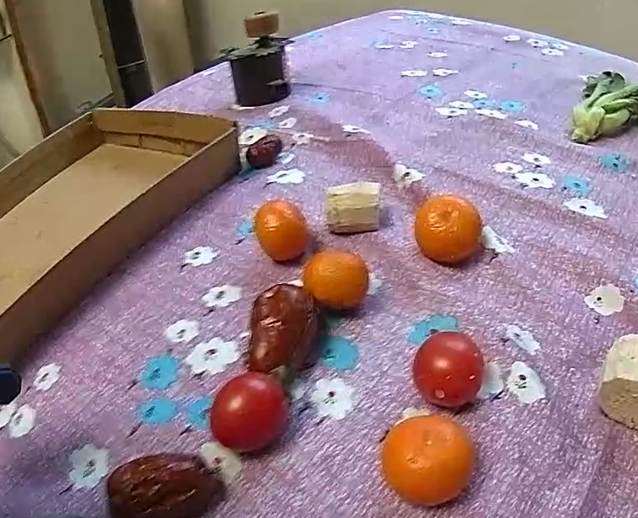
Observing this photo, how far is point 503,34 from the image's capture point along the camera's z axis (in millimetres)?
648

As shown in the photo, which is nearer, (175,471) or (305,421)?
(175,471)

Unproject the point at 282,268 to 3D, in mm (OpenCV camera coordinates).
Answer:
(-20, 5, 290)

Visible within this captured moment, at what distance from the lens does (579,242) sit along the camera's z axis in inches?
10.88

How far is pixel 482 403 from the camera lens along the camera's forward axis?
0.200 meters

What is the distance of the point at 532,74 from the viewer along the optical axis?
0.517 meters

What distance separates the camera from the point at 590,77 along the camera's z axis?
1.643 ft

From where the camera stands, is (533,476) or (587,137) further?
(587,137)

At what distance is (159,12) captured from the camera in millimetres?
1806

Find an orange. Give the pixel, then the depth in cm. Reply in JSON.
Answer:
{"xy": [427, 459], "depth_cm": 16.2}

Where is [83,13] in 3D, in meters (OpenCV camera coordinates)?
(-1.056, -1.135, 1.943)

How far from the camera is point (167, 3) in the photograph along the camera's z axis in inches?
71.42

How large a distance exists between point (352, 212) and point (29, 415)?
207 millimetres

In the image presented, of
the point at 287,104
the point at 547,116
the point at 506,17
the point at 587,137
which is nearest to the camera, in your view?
the point at 587,137

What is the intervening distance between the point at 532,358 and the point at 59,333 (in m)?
0.259

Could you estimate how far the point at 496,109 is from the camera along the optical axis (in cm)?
43.9

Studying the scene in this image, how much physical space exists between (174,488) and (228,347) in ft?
0.280

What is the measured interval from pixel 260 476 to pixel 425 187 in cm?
20.5
